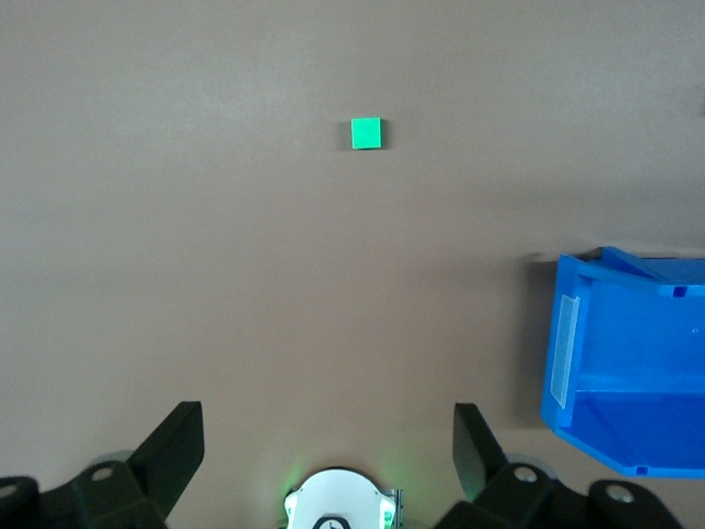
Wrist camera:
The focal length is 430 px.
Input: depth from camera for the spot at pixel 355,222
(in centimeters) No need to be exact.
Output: 58
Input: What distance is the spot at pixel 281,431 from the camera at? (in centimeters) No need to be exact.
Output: 69
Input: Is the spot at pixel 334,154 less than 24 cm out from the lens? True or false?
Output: false
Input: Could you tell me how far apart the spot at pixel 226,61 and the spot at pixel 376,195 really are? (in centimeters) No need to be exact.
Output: 26
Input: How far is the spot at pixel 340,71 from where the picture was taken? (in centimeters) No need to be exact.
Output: 53
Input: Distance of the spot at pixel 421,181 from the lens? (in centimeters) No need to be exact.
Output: 56
